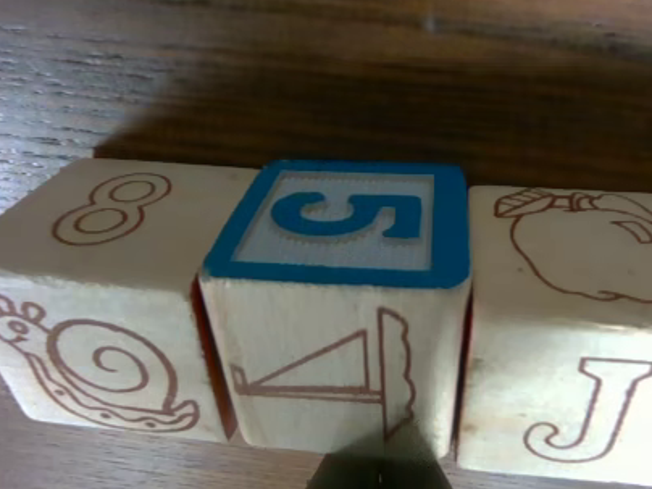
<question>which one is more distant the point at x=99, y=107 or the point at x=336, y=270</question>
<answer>The point at x=99, y=107, it's more distant.</answer>
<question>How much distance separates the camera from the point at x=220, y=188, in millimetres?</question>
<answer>79 mm, roughly.</answer>
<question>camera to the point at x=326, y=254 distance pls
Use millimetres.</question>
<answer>I'd estimate 61 mm.</answer>
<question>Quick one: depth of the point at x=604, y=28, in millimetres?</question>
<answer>Close to 64 mm.</answer>
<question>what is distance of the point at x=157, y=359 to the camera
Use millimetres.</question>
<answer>It's 69 mm away.</answer>
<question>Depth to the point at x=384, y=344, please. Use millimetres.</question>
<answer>I'd say 60 mm.</answer>
